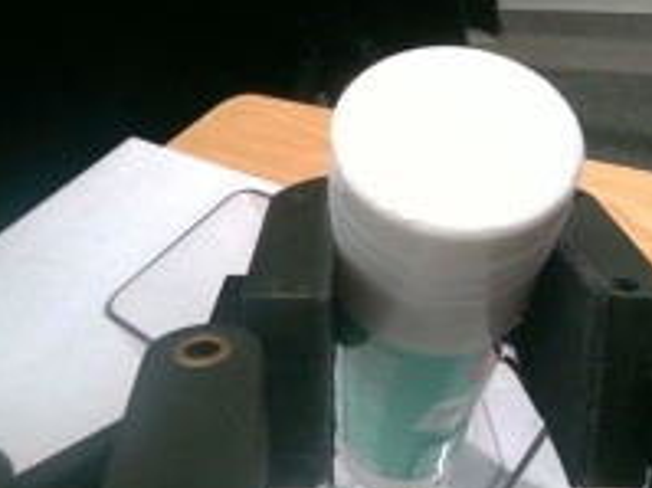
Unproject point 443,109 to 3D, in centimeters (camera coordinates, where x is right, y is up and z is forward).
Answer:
(1.3, 1.5, 7.9)

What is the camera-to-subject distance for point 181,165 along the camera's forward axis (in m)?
0.482

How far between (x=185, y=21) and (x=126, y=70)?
0.134 metres

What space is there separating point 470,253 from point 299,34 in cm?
132.9

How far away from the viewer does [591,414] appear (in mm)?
77

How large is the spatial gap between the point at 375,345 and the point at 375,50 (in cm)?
140.3

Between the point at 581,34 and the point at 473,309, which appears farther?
the point at 581,34

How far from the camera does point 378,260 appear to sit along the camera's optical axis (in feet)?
0.258

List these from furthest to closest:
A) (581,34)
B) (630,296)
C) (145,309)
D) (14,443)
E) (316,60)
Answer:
1. (581,34)
2. (316,60)
3. (14,443)
4. (145,309)
5. (630,296)

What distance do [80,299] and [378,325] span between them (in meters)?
0.343

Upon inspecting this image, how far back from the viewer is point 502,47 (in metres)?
1.849

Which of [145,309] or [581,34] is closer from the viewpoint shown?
[145,309]

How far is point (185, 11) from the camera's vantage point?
44.54 inches

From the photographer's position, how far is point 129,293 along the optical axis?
21.6cm

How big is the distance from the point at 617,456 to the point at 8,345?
14.63 inches

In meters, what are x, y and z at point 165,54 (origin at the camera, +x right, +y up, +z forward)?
(-0.252, 0.302, 1.123)

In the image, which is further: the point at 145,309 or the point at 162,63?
the point at 162,63

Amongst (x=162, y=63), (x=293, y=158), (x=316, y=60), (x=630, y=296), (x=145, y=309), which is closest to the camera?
(x=630, y=296)

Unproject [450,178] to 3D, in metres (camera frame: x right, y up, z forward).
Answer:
(0.013, 0.007, 0.074)

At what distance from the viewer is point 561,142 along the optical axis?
3.01 inches

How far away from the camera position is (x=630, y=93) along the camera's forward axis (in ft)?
4.985

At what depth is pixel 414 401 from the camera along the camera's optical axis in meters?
0.103

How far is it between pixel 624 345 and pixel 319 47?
1369 mm
